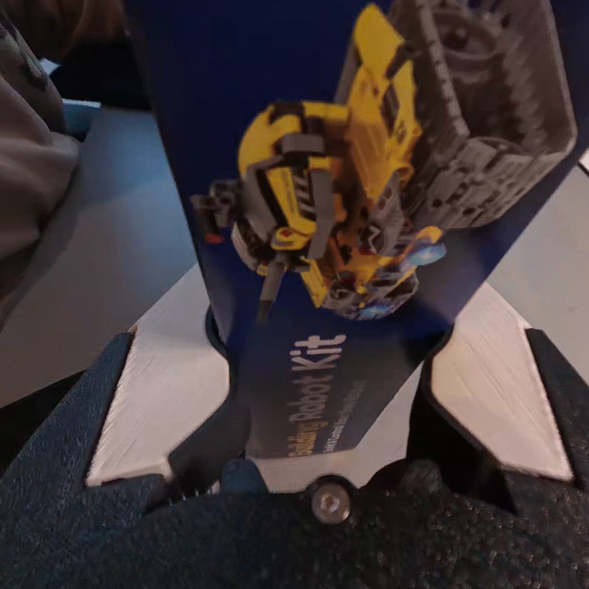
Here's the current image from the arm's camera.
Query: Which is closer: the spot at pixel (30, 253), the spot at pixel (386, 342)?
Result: the spot at pixel (386, 342)
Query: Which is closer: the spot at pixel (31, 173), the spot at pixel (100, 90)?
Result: the spot at pixel (31, 173)
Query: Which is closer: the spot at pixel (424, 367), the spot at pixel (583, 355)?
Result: the spot at pixel (424, 367)
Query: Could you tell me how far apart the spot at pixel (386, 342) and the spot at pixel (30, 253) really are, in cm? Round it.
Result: 32 centimetres
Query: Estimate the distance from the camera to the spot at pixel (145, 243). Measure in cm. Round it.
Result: 31 centimetres
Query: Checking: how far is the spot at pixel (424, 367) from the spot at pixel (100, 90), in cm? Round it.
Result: 50 centimetres
